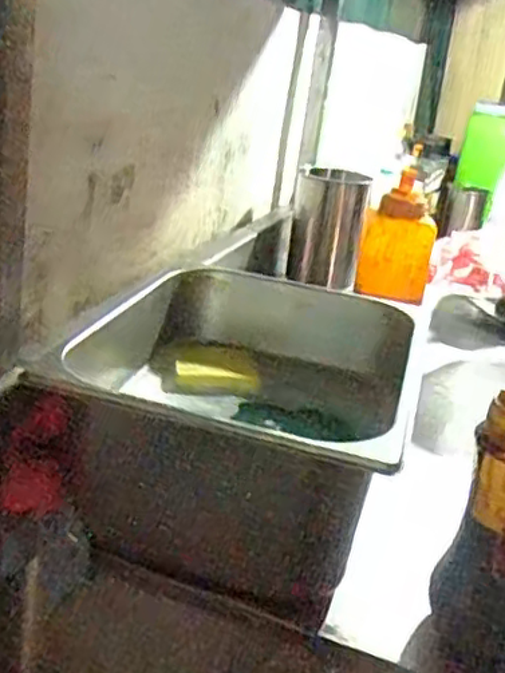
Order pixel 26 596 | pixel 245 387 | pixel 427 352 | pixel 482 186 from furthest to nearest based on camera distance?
pixel 482 186 → pixel 427 352 → pixel 245 387 → pixel 26 596

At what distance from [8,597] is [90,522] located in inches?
3.07

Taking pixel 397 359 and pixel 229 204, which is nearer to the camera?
pixel 397 359

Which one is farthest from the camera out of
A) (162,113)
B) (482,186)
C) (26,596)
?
(482,186)

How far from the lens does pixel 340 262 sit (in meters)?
1.248

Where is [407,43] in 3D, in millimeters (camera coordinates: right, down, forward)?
(448, -846, 2121)

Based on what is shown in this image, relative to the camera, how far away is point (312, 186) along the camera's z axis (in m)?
1.132

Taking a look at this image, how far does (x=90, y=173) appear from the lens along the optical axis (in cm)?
71.8

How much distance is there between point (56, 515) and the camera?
558 millimetres

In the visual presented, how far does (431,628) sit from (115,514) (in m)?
0.230

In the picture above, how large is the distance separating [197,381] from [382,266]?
0.312 m

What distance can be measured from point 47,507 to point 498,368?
621 millimetres

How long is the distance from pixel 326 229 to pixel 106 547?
0.762m

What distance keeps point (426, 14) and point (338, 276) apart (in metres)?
1.374

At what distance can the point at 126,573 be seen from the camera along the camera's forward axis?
1.810 ft

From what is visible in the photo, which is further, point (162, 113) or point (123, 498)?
point (162, 113)

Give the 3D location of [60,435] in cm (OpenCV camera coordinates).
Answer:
(-14.3, 7.4, 55.9)

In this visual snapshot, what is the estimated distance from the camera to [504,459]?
46.2cm

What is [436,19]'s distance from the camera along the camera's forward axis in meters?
2.188

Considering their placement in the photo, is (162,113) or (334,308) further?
(162,113)

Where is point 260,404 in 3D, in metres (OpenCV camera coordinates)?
(0.007, 0.061, 0.678)

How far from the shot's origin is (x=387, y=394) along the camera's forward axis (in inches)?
28.40

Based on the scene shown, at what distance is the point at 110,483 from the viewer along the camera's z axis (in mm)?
557
